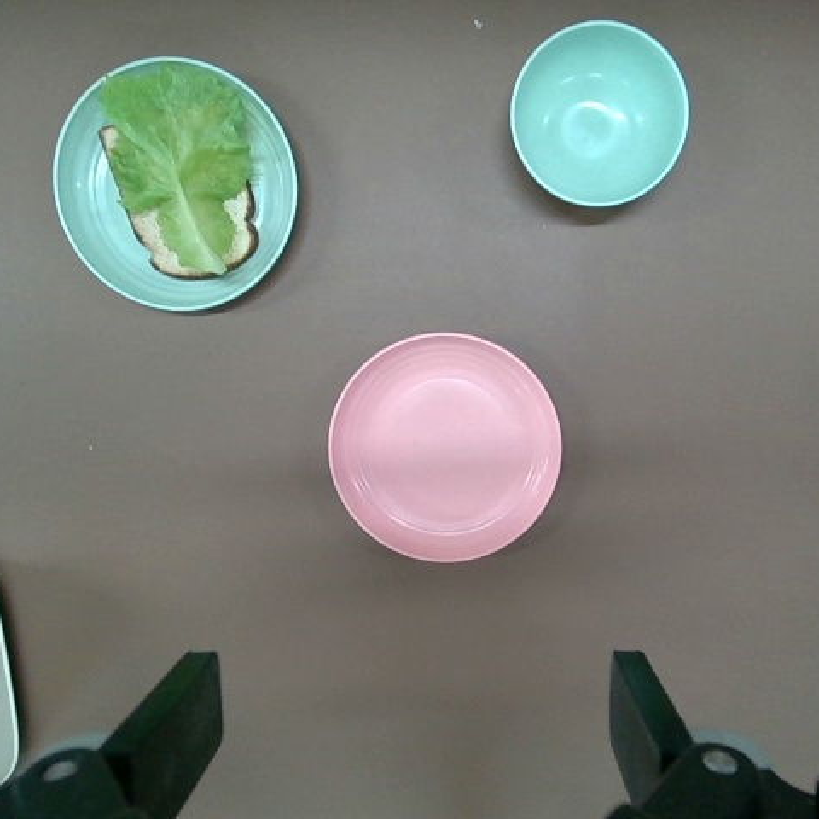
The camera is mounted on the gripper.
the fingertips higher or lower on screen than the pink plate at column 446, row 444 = lower
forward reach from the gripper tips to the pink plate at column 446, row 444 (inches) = 16.6
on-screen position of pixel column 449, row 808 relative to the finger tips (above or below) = below
